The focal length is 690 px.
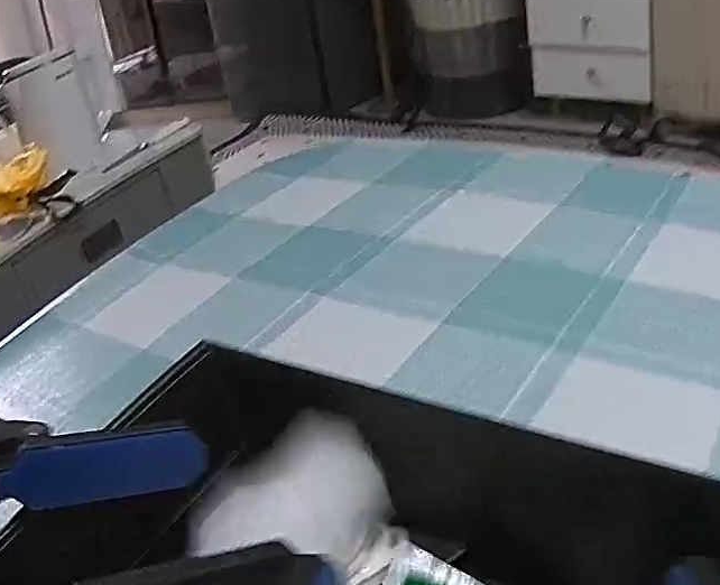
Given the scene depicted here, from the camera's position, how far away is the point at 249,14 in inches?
89.91

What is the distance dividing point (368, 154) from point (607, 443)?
39.3 centimetres

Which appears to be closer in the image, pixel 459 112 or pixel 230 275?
pixel 230 275

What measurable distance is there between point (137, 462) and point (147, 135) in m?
1.115

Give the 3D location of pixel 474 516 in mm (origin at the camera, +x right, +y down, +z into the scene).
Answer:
(31, 63, 184)

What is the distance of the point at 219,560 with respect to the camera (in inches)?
4.95

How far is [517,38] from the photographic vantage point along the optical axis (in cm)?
195.2

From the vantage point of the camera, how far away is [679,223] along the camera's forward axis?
0.390 meters

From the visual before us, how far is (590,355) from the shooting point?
29.7 cm

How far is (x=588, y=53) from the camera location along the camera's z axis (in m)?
1.734

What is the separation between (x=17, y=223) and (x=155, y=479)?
85.6 cm

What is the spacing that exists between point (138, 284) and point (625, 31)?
159.4 centimetres

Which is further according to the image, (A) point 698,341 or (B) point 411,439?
(A) point 698,341

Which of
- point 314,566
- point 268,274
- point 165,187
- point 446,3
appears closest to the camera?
point 314,566

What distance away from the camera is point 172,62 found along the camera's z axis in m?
2.955

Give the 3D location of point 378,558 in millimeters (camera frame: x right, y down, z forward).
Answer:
(4, 76, 188)

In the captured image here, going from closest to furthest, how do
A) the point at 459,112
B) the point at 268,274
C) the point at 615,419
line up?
1. the point at 615,419
2. the point at 268,274
3. the point at 459,112

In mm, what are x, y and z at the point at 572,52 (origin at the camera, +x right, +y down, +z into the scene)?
(551, -681, 1762)

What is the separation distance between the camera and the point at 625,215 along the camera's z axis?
16.08 inches

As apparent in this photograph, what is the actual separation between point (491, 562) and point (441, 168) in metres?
0.379

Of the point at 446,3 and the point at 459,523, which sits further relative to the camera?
the point at 446,3

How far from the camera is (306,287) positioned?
0.399 m

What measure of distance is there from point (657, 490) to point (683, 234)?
278 millimetres
